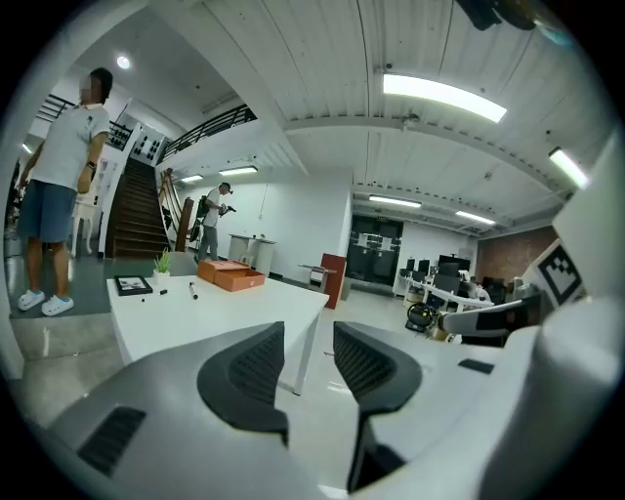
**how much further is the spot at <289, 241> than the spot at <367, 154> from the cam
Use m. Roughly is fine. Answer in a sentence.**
The spot at <289, 241> sits deeper in the scene than the spot at <367, 154>, by 0.8 m.

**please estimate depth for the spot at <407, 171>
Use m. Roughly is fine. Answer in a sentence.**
The image puts the spot at <407, 171> at a depth of 2.5 m.

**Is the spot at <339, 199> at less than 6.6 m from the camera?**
Yes.

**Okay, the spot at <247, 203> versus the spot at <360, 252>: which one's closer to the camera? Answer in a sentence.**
Checking the spot at <247, 203> against the spot at <360, 252>, the one with less depth is the spot at <247, 203>.

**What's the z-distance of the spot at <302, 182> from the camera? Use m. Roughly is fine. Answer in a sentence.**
The camera sees the spot at <302, 182> at a depth of 3.2 m.

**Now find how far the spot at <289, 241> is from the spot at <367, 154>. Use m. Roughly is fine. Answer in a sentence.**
The real-world distance between the spot at <367, 154> and the spot at <289, 241> is approximately 2.3 m.

